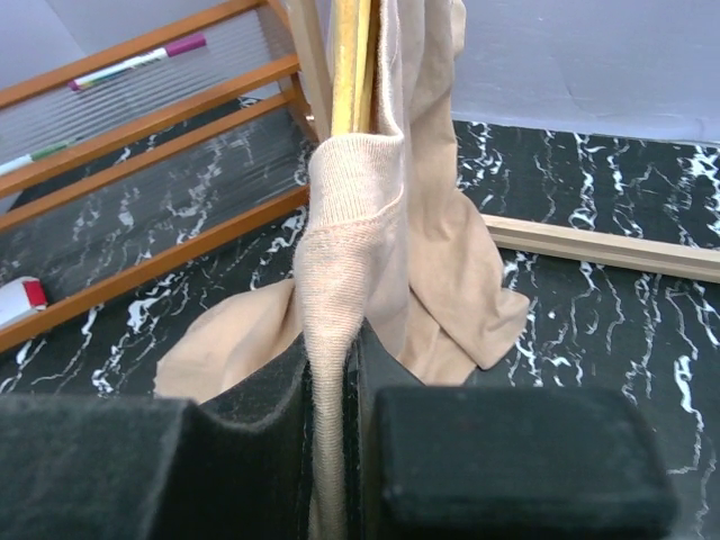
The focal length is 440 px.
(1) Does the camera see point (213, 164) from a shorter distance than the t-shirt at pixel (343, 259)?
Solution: no
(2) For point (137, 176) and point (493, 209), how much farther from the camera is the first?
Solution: 3.1 in
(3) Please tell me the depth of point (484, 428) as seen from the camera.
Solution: 1.2 in
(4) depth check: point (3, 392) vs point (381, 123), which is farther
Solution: point (3, 392)
